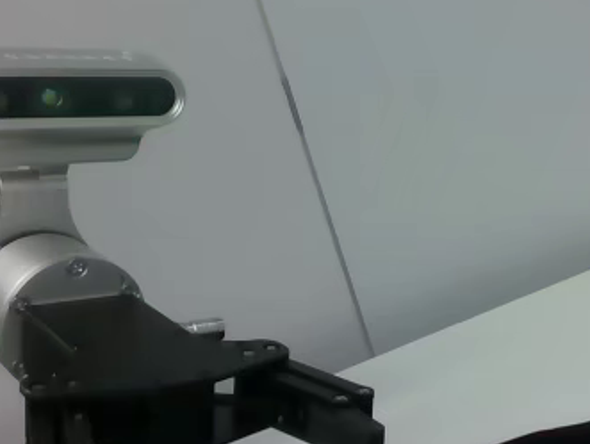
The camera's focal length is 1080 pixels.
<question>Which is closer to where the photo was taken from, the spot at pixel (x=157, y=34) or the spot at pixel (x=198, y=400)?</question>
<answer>The spot at pixel (x=198, y=400).</answer>
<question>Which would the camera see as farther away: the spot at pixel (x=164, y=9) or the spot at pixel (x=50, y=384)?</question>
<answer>The spot at pixel (x=164, y=9).</answer>
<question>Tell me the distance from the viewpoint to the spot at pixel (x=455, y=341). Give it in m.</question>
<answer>~0.806 m.</answer>
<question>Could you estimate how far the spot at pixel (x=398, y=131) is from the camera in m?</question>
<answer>~0.836 m.</answer>
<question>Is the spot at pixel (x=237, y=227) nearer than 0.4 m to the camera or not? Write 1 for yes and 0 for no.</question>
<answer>0</answer>
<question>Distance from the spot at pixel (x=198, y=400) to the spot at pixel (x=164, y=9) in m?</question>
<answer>~0.444 m.</answer>
